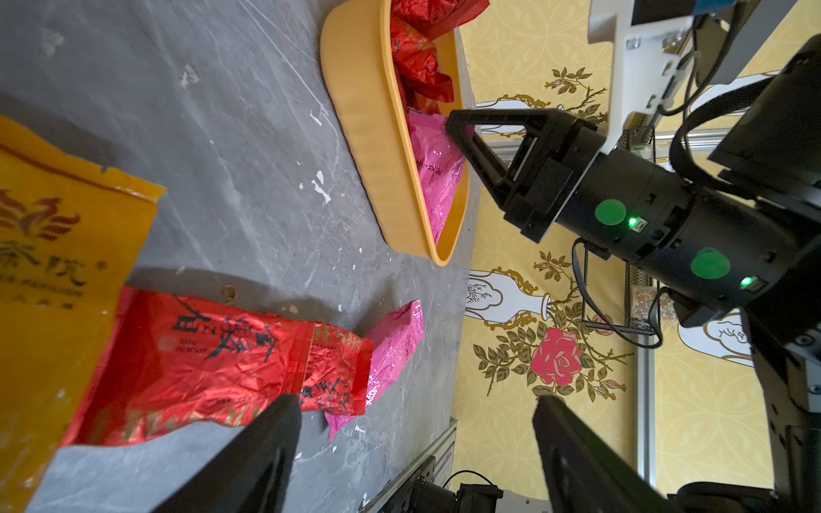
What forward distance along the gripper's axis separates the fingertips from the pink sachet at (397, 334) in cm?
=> 15.2
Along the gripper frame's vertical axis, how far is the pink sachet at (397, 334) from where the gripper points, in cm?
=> down: 10.7
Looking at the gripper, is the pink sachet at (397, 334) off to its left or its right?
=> left
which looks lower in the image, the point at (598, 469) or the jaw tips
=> the point at (598, 469)
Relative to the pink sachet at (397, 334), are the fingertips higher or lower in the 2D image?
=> lower
